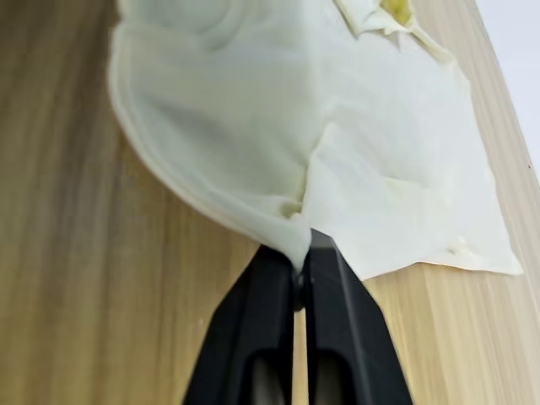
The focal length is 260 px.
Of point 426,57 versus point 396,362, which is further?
point 426,57

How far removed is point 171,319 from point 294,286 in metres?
0.060

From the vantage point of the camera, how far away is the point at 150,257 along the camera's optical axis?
10.3cm

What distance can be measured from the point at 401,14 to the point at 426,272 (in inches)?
11.32

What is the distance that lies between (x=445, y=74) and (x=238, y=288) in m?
0.409

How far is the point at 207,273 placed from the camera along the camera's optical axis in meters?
0.107

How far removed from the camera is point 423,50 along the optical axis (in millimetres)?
311

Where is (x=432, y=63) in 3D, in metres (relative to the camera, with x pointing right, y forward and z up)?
(0.197, 0.315, 0.188)

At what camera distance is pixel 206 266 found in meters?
0.108

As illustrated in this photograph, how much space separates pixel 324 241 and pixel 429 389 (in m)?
0.195

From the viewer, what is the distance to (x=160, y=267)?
0.341ft

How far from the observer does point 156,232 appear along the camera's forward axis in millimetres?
105

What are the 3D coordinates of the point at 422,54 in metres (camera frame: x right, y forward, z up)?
(0.177, 0.303, 0.192)

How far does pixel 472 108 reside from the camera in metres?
0.381

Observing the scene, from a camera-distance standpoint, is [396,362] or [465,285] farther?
[465,285]

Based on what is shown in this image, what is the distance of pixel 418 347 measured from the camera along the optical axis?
0.637 ft

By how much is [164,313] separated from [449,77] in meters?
0.430

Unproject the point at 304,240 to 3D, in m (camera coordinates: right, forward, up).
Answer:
(0.009, 0.074, -0.007)

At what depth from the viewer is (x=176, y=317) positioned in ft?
0.337

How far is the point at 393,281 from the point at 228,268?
5.36 inches
